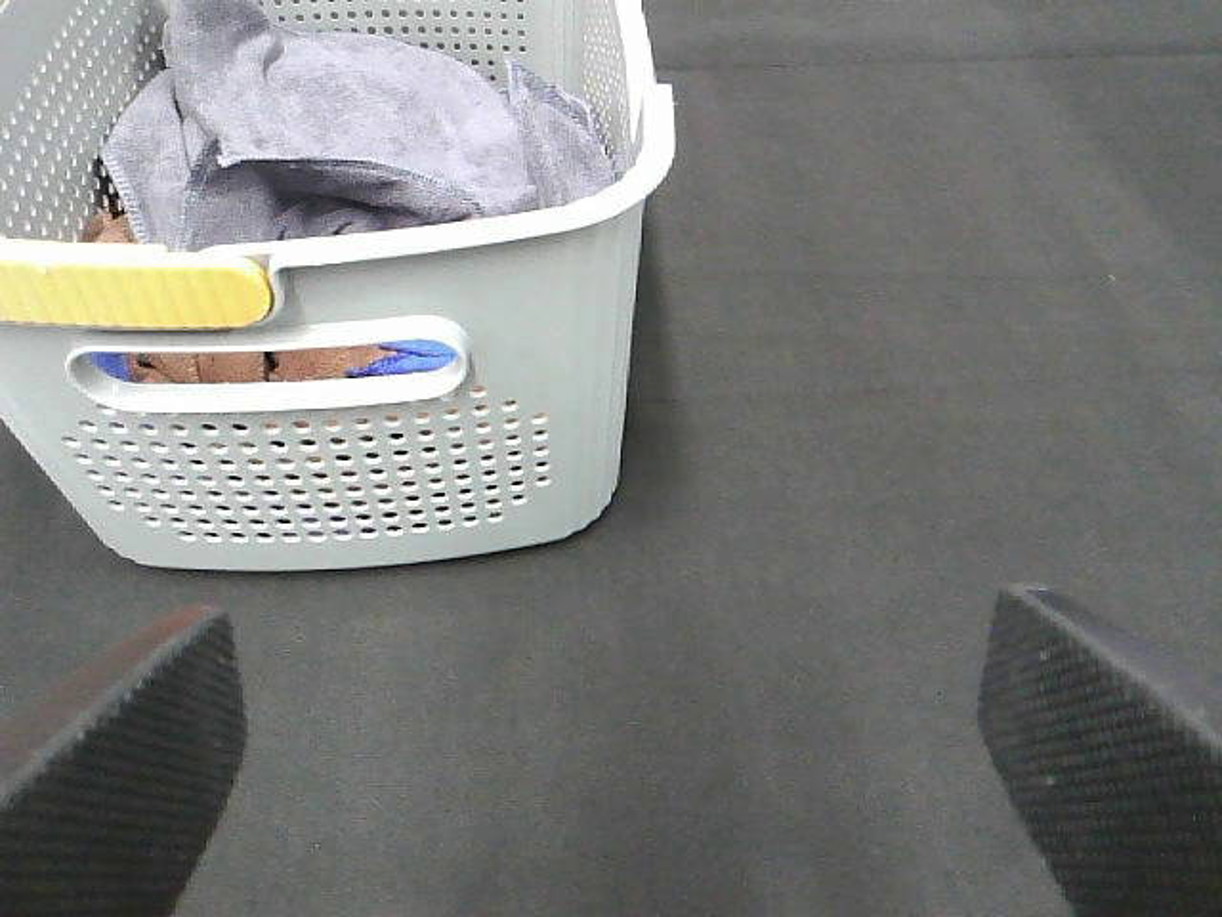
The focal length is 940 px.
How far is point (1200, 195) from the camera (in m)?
0.596
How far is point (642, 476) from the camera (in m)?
0.450
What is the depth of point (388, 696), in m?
0.378
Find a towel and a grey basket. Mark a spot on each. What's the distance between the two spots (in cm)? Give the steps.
Towel: at (335, 115), depth ~ 51.5 cm
Grey basket: at (384, 488), depth ~ 36.1 cm
Difference in the image plane ~ 20.1 cm
Depth difference = 51.5 - 36.1 = 15.4 cm
Total distance = sqrt(difference in the image plane**2 + depth difference**2) = sqrt(20.1**2 + 15.4**2) = 25.3 cm
